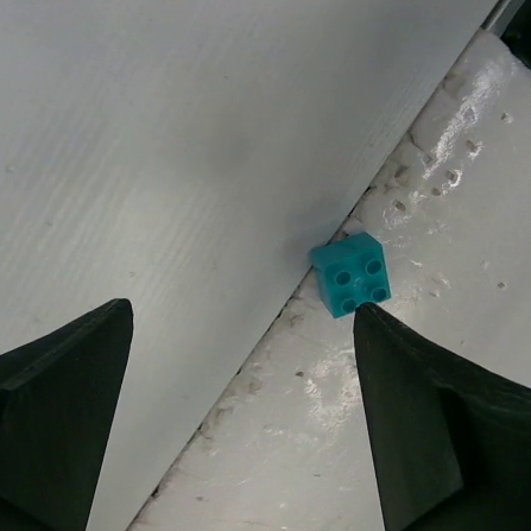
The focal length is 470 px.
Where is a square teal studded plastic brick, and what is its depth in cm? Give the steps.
Location: (349, 265)
Edge pixels: (319, 285), (385, 263)
Span in pixels = sqrt((385 - 319)**2 + (285 - 263)**2) = 70 px
Actual span ~ 3.4 cm
Depth = focal length * actual span / span in pixels = 470 * 3.4 / 70 = 22.8 cm
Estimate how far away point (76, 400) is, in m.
0.106
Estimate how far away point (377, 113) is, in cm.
21.7
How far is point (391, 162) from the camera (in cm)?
23.0
